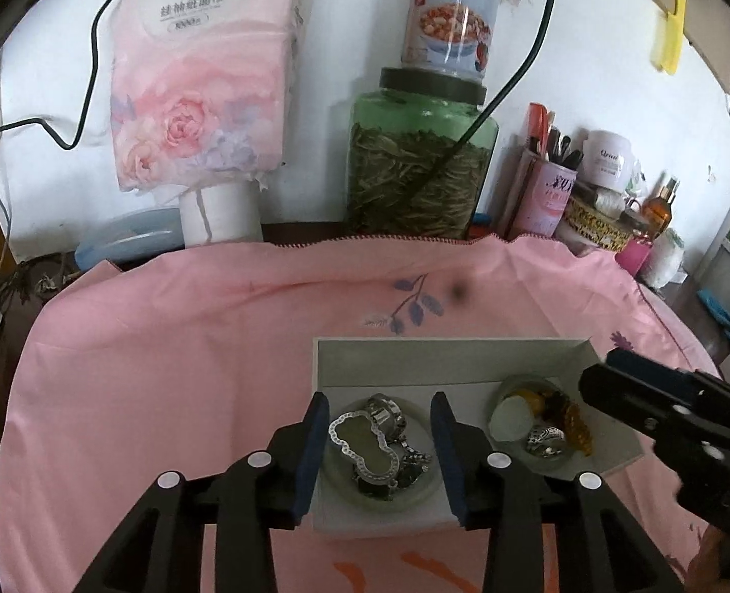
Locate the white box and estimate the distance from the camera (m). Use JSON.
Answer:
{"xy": [450, 355], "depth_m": 0.171}

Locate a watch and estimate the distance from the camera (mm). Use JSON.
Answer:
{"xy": [387, 416], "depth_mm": 151}

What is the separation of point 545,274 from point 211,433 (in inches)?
13.14

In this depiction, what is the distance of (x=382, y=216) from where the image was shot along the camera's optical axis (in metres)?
0.249

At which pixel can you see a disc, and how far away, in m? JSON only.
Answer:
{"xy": [510, 420], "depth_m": 0.158}

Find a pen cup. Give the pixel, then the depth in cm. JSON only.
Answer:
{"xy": [547, 194], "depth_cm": 27.2}

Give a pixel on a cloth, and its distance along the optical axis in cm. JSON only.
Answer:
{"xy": [175, 358], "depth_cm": 18.3}

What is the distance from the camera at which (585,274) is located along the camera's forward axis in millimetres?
293

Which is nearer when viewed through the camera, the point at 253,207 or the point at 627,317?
the point at 253,207

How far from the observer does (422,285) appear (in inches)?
10.19

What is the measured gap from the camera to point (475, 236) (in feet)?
1.102

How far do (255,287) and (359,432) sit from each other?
0.408 feet

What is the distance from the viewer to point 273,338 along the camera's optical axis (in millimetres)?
201

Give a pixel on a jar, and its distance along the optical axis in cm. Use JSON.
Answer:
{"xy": [420, 174], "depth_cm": 22.1}

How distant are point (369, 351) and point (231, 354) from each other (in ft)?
0.311

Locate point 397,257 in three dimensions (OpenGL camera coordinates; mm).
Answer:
(23, 28, -222)

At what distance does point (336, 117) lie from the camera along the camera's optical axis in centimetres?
26.2

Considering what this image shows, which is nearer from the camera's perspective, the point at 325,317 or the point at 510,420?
the point at 510,420

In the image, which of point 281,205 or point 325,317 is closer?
point 325,317

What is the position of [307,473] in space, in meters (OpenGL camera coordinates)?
(-0.017, -0.049, -0.076)

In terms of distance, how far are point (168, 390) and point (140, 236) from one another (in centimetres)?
18.3

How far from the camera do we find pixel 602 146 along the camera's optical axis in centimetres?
24.6

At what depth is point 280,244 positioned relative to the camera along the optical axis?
11.74 inches
